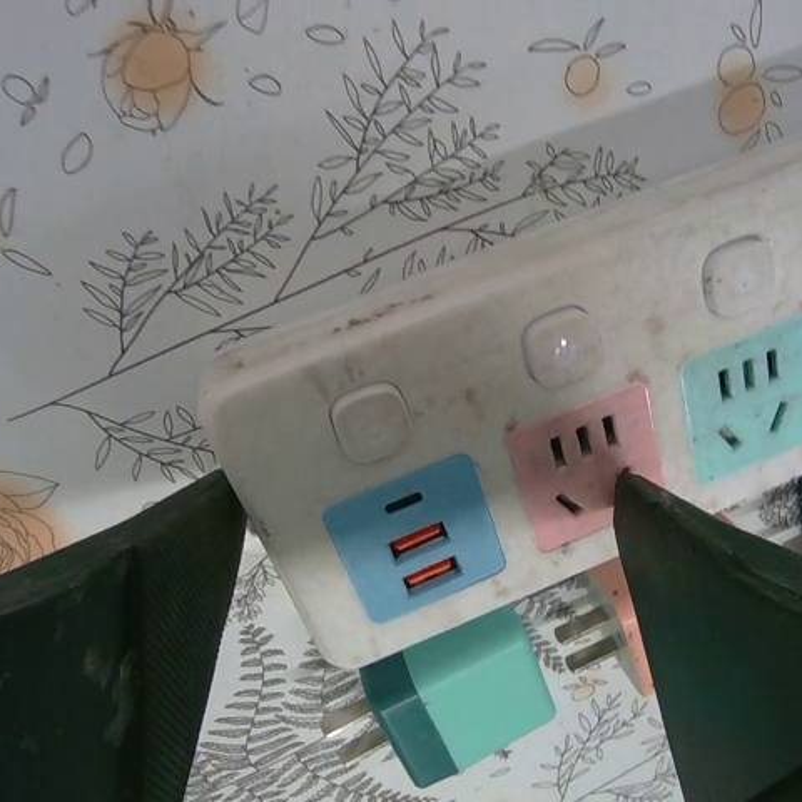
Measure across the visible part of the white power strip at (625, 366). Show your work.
Actual size ≈ 6.6 cm
Opposite edges: (571, 222), (670, 486)
Apparent size = sqrt((670 - 571)^2 + (486 - 222)^2) = 282 px
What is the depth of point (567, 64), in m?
0.144
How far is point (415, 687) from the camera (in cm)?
16.5
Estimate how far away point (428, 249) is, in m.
0.152
